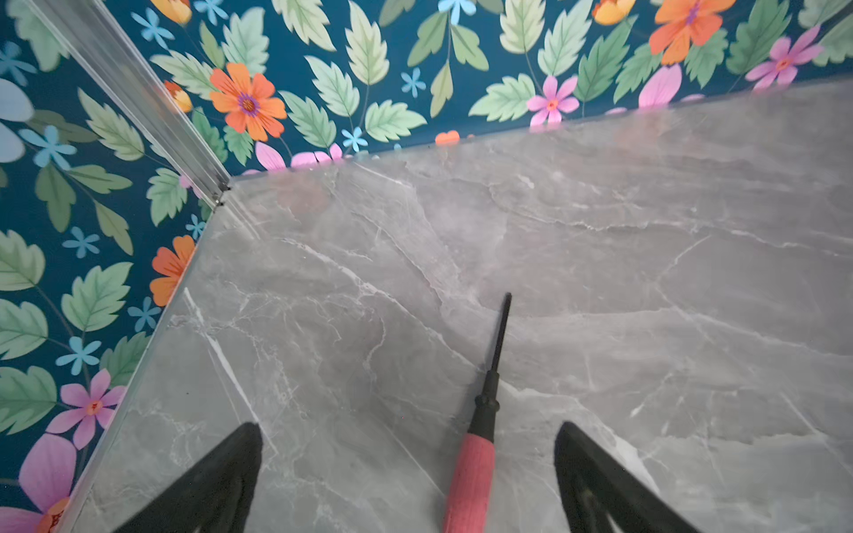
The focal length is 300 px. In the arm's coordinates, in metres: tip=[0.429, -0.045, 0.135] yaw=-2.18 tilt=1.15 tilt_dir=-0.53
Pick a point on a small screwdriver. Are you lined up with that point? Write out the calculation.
Small screwdriver: at (466, 511)
Going straight down, the gripper lands at: (443, 483)
Offset right in the image ≈ 0.013 m
Offset up in the image ≈ -0.014 m
Image right, in the arm's axes = (cos(yaw), sin(yaw)) = (cos(-2.18), sin(-2.18)) = (-0.572, -0.820)
Image up, in the arm's axes = (-sin(yaw), cos(yaw)) = (0.820, -0.572)
Move = offset right × image right + offset up × image up = 0.013 × (-0.572, -0.820) + (-0.014) × (0.820, -0.572) = (-0.019, -0.003) m
New position = tip + move = (0.429, -0.045) + (-0.019, -0.003) = (0.410, -0.048) m
Length of the move = √((-0.019)² + (-0.003)²) = 0.019 m
Lined up (within 0.02 m)? 0.019 < 0.02, so yes
